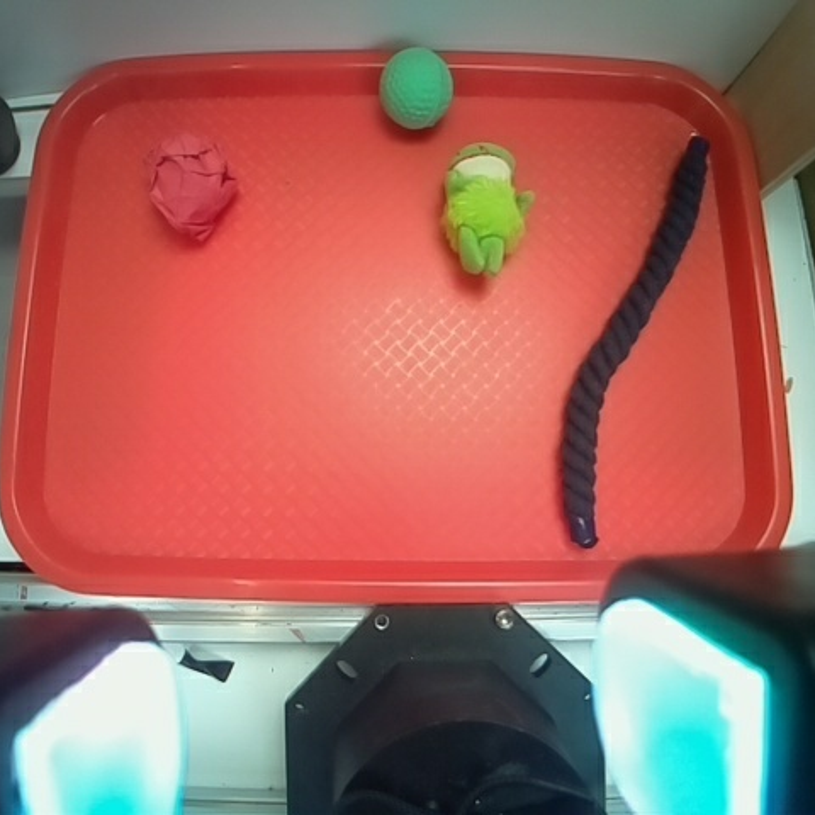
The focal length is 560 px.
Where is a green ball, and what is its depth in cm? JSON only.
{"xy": [416, 87], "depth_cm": 26.3}
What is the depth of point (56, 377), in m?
0.273
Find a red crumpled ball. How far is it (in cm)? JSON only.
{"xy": [191, 182], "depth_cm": 26.0}
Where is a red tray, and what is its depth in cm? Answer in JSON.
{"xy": [304, 440], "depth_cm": 27.2}
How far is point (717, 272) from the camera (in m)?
0.283
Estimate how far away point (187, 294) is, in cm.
27.7
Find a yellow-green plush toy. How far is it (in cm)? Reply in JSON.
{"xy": [484, 207], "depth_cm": 25.6}
